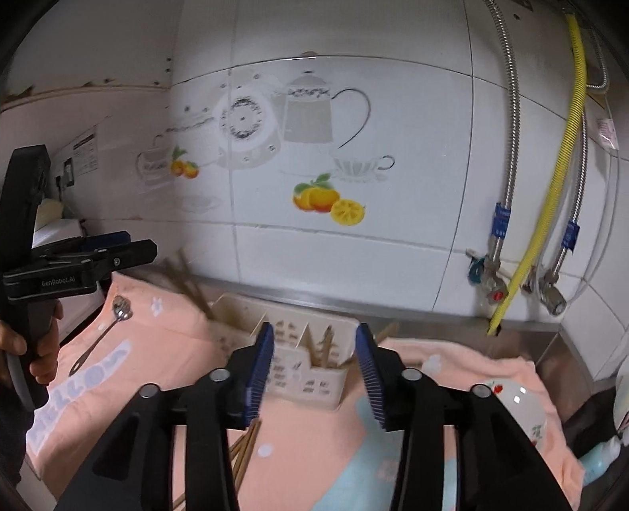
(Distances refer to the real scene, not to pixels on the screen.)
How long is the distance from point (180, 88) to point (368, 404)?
1.923ft

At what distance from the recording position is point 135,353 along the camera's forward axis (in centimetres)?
36.4

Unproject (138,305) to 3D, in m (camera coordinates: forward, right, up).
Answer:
(0.457, -0.412, -0.111)

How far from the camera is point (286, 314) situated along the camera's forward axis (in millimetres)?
321

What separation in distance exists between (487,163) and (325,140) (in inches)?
8.48

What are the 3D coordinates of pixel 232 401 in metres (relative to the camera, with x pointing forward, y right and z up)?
(0.069, -0.028, -0.049)

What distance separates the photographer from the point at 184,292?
425 mm

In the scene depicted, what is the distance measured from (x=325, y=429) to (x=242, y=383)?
0.951 feet

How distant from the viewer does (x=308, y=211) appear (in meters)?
0.334

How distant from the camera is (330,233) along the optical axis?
342 millimetres

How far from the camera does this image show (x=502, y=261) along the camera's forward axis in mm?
290

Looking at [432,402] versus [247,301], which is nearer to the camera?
[432,402]

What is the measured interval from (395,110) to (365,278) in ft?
0.780

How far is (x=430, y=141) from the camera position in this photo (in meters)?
0.255

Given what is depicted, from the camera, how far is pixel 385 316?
1.158ft

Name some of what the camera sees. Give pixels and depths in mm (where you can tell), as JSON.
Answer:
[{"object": "cream slotted utensil holder", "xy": [297, 367], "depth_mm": 271}, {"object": "metal spoon", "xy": [106, 331], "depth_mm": 396}, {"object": "patterned bowl", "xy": [520, 411]}]

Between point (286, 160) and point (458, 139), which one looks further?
point (286, 160)

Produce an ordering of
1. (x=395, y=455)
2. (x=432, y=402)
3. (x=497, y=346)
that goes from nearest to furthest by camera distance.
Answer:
(x=432, y=402)
(x=395, y=455)
(x=497, y=346)
